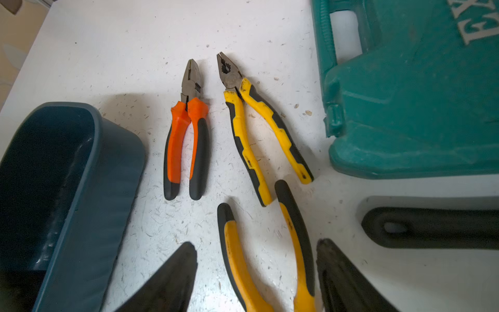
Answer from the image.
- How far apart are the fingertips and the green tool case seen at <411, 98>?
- 0.122 meters
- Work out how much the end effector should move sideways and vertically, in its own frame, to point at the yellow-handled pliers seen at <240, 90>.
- 0.020 meters to the left and 0.060 meters up
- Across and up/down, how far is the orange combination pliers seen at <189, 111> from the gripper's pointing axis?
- 0.078 meters to the left and 0.039 meters up
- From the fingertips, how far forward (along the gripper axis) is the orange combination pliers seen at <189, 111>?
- 0.137 meters
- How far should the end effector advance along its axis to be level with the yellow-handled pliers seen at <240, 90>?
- 0.139 meters
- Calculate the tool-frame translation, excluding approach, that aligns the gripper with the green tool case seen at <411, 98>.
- 0.090 meters to the right and 0.069 meters up
